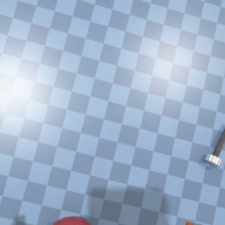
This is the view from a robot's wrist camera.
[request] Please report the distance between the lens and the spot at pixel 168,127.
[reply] 28.0 centimetres.
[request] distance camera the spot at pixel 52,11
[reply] 27.3 centimetres.
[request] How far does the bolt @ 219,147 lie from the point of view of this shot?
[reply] 27.7 centimetres.
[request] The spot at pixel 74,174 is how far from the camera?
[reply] 26.2 centimetres.
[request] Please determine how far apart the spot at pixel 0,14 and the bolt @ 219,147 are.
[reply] 22.8 centimetres.
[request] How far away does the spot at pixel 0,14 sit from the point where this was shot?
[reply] 26.5 centimetres.
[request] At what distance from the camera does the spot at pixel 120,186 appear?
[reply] 26.7 centimetres.
